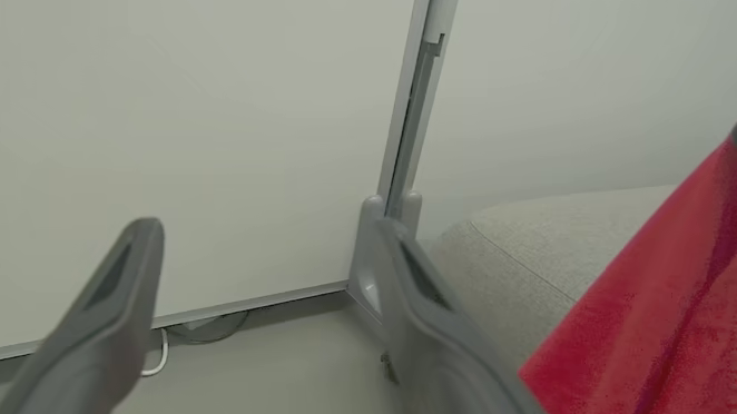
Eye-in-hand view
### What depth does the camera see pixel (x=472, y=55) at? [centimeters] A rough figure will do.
About 87 cm.

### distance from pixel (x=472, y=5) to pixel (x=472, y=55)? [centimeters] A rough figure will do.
About 8 cm.

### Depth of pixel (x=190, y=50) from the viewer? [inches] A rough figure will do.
About 25 in.

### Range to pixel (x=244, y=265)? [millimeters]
About 813 mm.

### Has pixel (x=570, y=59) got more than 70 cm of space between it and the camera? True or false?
True.

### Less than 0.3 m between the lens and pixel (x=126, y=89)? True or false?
False.

